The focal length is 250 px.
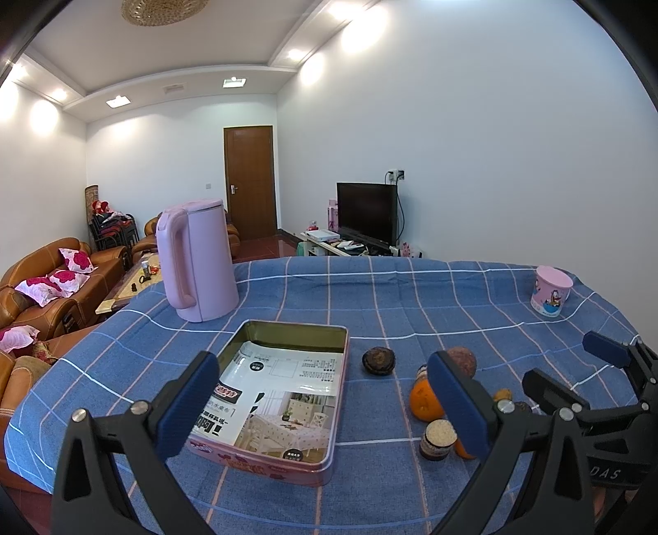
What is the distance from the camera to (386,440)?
0.688ft

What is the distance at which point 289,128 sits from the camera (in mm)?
3355

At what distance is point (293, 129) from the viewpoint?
10.725 feet

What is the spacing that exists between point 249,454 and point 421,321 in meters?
0.351

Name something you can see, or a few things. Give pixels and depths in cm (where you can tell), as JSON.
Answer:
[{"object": "pink kettle", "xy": [198, 259], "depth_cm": 39.6}, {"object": "pink open tin", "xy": [329, 412]}]

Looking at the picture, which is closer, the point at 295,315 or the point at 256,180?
the point at 295,315

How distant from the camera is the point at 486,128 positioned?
96.7 cm

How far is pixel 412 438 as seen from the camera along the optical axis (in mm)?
208

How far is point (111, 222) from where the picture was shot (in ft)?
8.834

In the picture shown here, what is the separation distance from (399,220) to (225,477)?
1.896 meters

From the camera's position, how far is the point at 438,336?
0.369 metres

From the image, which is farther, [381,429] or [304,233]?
[304,233]

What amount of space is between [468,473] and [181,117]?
4.819 metres

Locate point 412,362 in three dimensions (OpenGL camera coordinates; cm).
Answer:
(12.5, -11.2, -31.9)

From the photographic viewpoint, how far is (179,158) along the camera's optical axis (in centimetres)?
329.7

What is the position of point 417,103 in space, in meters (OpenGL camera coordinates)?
(0.658, 1.225, -1.322)

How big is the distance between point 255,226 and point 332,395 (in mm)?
4359

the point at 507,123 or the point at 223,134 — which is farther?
the point at 223,134
